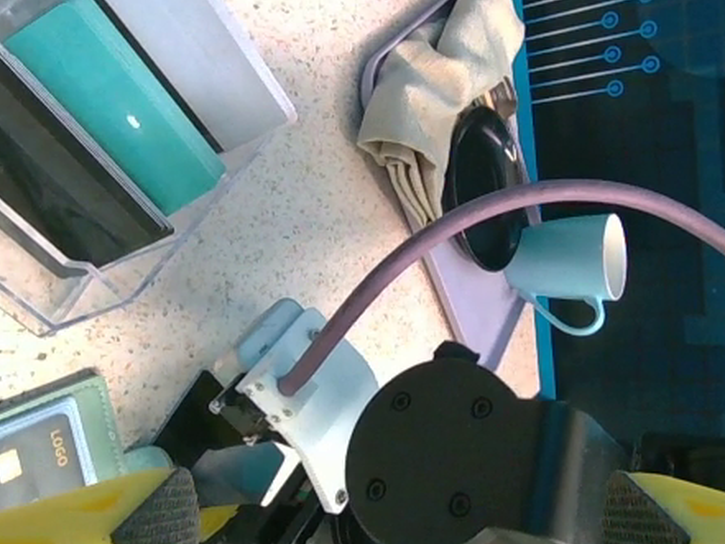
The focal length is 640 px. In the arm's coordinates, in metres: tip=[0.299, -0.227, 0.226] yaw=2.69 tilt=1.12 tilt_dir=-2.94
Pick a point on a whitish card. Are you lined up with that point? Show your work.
Whitish card: at (186, 32)
Where the gripper would land if lowered straight down: left of the picture
Offset right in the picture ≈ 0.074 m
Offset up in the picture ≈ 0.143 m
Picture right, in the arm's axes = (cos(yaw), sin(yaw)) = (cos(2.69), sin(2.69)) = (-0.900, 0.436)
Picture up, in the arm's axes = (-sin(yaw), cos(yaw)) = (-0.436, -0.900)
Move = offset right × picture right + offset up × picture up = 0.074 × (-0.900, 0.436) + 0.143 × (-0.436, -0.900) = (-0.129, -0.096) m
Target = tip + move = (0.299, -0.227) + (-0.129, -0.096) = (0.170, -0.323) m
Distance to move = √((-0.129)² + (-0.096)²) = 0.161 m
Lined up (within 0.02 m)? 0.161 ≥ 0.02, so no
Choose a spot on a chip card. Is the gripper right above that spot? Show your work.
Chip card: at (7, 472)
Where the gripper would land if lowered straight down: left of the picture
Offset right in the picture ≈ 0.049 m
Offset up in the picture ≈ -0.027 m
Picture right, in the arm's axes = (cos(yaw), sin(yaw)) = (cos(2.69), sin(2.69)) = (-0.900, 0.436)
Picture up, in the arm's axes = (-sin(yaw), cos(yaw)) = (-0.436, -0.900)
Move = offset right × picture right + offset up × picture up = 0.049 × (-0.900, 0.436) + (-0.027) × (-0.436, -0.900) = (-0.032, 0.046) m
Target = tip + move = (0.299, -0.227) + (-0.032, 0.046) = (0.267, -0.181) m
Distance to move = √((-0.032)² + 0.046²) = 0.056 m
Lined up (within 0.02 m)? 0.056 ≥ 0.02, so no
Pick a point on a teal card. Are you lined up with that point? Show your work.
Teal card: at (110, 104)
Where the gripper would land if lowered straight down: left of the picture
Offset right in the picture ≈ 0.053 m
Offset up in the picture ≈ 0.109 m
Picture right, in the arm's axes = (cos(yaw), sin(yaw)) = (cos(2.69), sin(2.69)) = (-0.900, 0.436)
Picture up, in the arm's axes = (-sin(yaw), cos(yaw)) = (-0.436, -0.900)
Move = offset right × picture right + offset up × picture up = 0.053 × (-0.900, 0.436) + 0.109 × (-0.436, -0.900) = (-0.095, -0.075) m
Target = tip + move = (0.299, -0.227) + (-0.095, -0.075) = (0.204, -0.302) m
Distance to move = √((-0.095)² + (-0.075)²) = 0.121 m
Lined up (within 0.02 m)? 0.121 ≥ 0.02, so no
